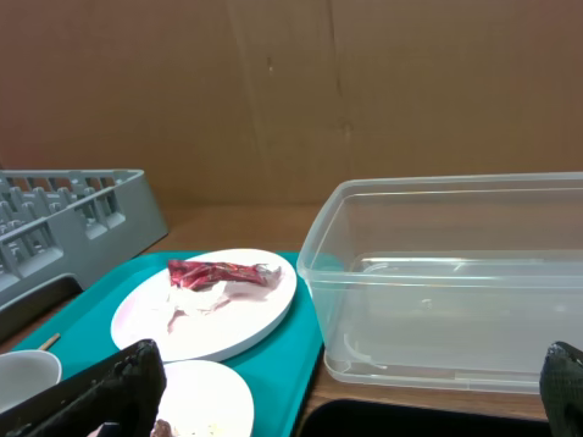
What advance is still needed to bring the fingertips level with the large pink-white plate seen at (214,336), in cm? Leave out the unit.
22.4
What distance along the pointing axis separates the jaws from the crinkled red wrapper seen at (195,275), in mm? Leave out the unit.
306
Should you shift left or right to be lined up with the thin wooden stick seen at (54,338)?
left
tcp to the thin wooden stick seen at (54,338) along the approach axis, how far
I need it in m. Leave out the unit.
0.240
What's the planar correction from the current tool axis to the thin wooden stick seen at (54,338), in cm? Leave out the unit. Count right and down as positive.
[-30.6, 20.9]
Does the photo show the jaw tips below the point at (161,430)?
no
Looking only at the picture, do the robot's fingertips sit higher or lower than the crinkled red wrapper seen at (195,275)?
lower
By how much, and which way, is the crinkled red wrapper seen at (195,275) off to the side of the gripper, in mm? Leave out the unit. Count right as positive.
-177
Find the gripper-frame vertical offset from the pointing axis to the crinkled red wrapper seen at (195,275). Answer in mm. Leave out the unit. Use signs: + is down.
174
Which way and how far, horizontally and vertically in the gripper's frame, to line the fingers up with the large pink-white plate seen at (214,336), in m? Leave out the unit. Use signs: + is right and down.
[-0.132, 0.190]
